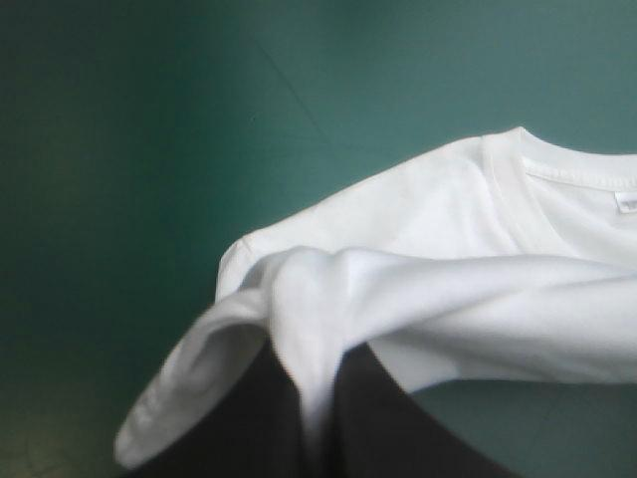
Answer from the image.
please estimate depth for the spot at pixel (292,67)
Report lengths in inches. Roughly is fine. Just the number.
14
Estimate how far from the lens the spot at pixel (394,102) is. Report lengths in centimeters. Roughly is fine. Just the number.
34
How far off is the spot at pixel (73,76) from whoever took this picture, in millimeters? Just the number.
330
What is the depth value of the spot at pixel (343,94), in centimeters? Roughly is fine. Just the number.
34
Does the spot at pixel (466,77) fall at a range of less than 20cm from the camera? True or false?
false
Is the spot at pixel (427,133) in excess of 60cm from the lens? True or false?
false
